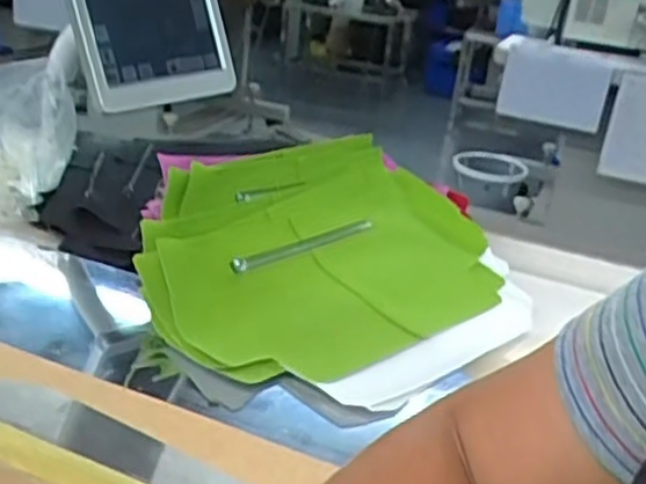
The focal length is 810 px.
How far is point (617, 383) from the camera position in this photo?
308 mm

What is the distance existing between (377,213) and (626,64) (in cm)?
201.8

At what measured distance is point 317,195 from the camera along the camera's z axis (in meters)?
0.73

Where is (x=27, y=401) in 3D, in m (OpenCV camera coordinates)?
(-0.183, 0.099, 0.495)

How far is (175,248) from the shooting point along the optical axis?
0.59 m

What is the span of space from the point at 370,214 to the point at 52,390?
320 millimetres

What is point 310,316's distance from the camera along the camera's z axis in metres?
0.63

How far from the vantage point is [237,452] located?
1.561ft

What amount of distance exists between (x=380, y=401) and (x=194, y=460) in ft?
0.44

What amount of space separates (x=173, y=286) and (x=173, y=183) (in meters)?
0.09

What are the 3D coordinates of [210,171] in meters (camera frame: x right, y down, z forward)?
(-0.088, -0.055, 0.634)

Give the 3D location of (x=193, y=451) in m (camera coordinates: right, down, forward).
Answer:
(-0.075, 0.121, 0.468)

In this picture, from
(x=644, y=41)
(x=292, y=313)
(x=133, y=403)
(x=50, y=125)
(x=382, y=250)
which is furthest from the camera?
(x=644, y=41)

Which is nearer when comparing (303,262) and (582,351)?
(582,351)

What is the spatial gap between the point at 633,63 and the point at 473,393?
7.677 ft

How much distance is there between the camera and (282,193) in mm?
713

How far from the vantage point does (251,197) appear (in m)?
0.69

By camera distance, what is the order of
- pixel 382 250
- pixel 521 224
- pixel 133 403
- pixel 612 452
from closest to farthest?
pixel 612 452, pixel 133 403, pixel 382 250, pixel 521 224

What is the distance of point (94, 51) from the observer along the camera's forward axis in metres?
0.71

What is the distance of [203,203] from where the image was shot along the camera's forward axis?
2.090 ft

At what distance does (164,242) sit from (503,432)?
322 millimetres

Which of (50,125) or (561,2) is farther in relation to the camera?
(561,2)

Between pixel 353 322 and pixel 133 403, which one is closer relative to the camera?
pixel 133 403
